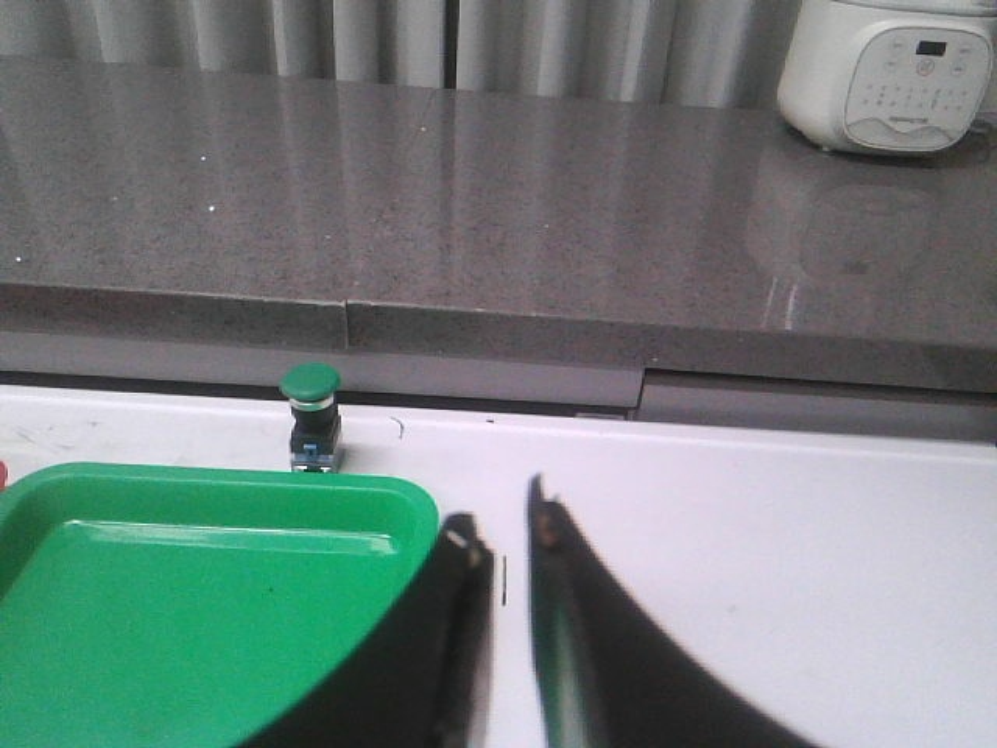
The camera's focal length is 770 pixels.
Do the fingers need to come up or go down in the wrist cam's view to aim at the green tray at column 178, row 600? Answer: Down.
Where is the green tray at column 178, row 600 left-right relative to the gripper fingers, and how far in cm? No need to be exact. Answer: 18 cm to the left.
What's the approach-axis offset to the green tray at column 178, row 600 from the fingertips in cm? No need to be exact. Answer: About 26 cm.
